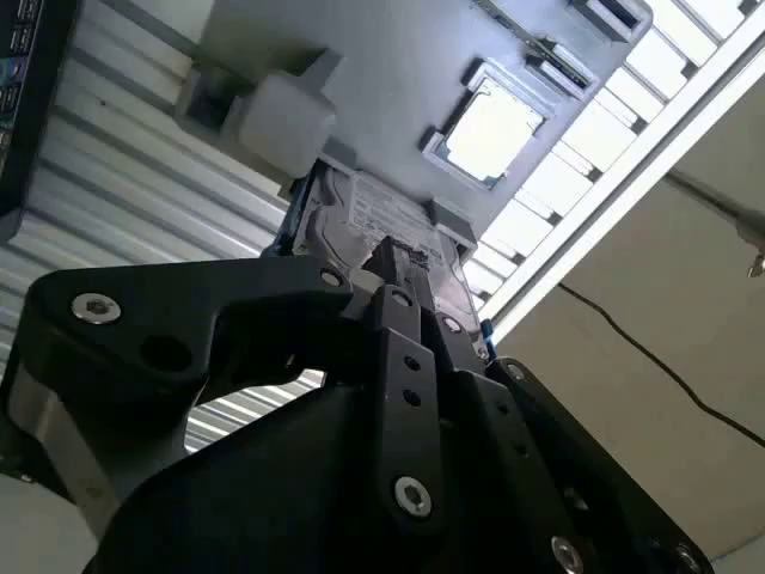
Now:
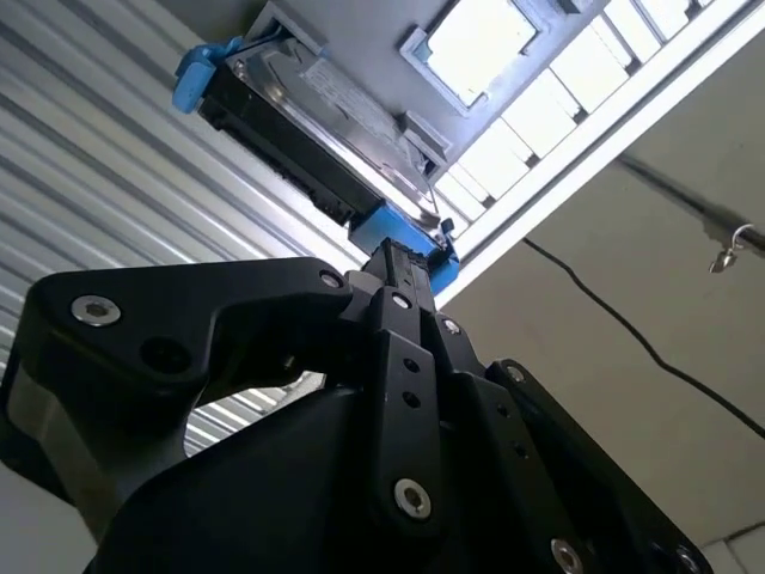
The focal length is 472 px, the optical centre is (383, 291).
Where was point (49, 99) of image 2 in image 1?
[127, 231]
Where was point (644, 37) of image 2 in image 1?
[648, 100]
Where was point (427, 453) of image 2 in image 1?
on the gripper
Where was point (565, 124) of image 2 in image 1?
[582, 185]
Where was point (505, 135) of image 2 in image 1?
[527, 202]
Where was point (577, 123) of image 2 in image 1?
[594, 182]
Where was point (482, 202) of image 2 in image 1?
[512, 259]
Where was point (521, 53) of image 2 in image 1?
[532, 137]
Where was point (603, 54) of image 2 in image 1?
[609, 120]
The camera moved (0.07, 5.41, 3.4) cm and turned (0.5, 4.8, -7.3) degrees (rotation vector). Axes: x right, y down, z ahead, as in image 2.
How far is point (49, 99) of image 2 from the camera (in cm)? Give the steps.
In image 1: (127, 231)
Lens distortion: small
With the camera's turn undone = (127, 231) rotated by (-0.5, -4.8, 7.3) degrees = (84, 196)
Parallax in y = 196 − 99 = 97 px
Pixels from centre = 196 − 291 = -95 px
Depth = (focal length × move down − pixels from centre × move ahead) / parallax = (472 × 5.41 − (-95) × 3.4) / 97 = (2553.52 − (-323)) / 97 = 2876.52 / 97 = 29.7 cm
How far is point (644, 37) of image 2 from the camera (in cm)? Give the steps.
In image 1: (648, 100)
Lens distortion: small
With the camera's turn undone = (648, 100) rotated by (-0.5, -4.8, 7.3) degrees = (618, 144)
Parallax in y = 144 − 37 = 107 px
Pixels from centre = 144 − 291 = -147 px
Depth = (focal length × move down − pixels from centre × move ahead) / parallax = (472 × 5.41 − (-147) × 3.4) / 107 = (2553.52 − (-499.8)) / 107 = 3053.32 / 107 = 28.5 cm
